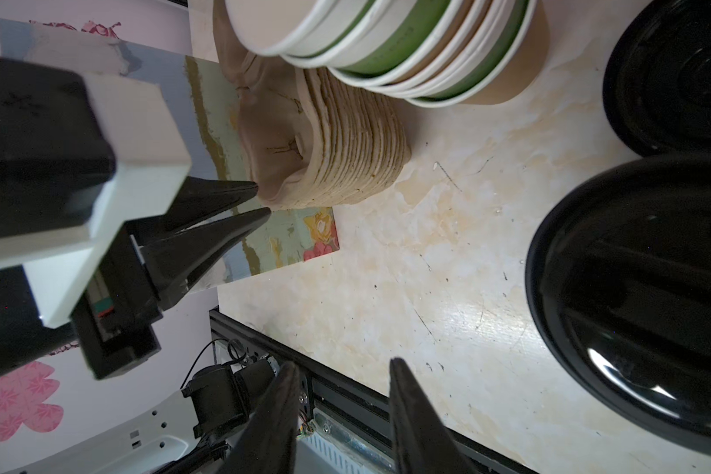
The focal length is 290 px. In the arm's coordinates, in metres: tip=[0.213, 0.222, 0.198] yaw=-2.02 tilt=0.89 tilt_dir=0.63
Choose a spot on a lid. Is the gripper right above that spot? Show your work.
Lid: at (649, 258)
Spot straight below the gripper: (529, 267)
Offset right in the image ≈ 0.065 m
Offset up in the image ≈ 0.038 m
Image right, in the arm's axes = (cos(yaw), sin(yaw)) = (cos(-2.02), sin(-2.02)) = (-0.434, -0.901)
Image up, in the arm's axes = (-sin(yaw), cos(yaw)) = (0.901, -0.434)
Move = offset right · image right + offset up · image up = 0.065 · (-0.434, -0.901) + 0.038 · (0.901, -0.434) = (0.006, -0.075) m
New position = tip + move = (0.213, 0.222) + (0.006, -0.075) = (0.219, 0.147) m
Length of the move = √(0.006² + (-0.075)²) = 0.075 m
Lined up (within 0.02 m)? 0.075 ≥ 0.02, so no
